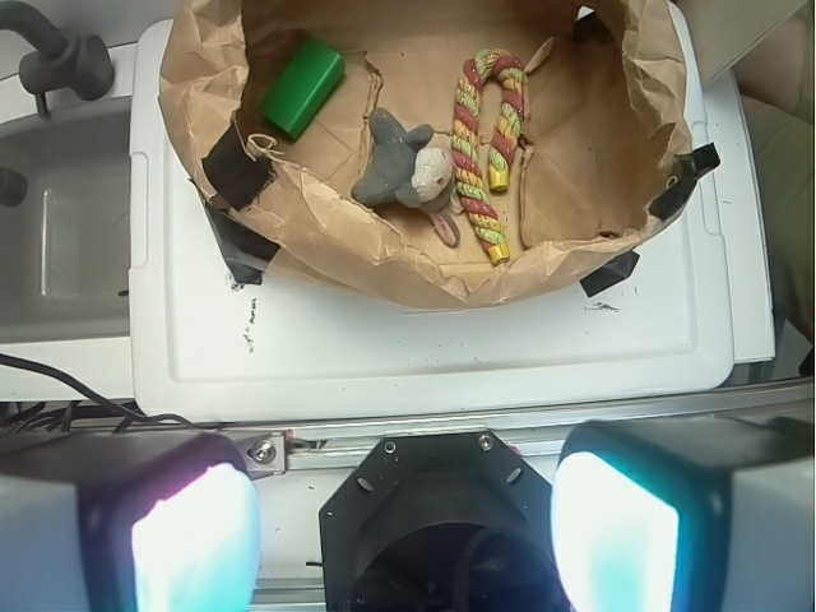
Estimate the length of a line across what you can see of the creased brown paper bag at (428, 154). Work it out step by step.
Physical span ≈ 22.7 cm
Opposite edges: (177, 154), (687, 154)
Apparent span = 687 - 177 = 510 px
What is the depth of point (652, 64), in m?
0.185
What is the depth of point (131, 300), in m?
0.279
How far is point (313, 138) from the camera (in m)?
0.285
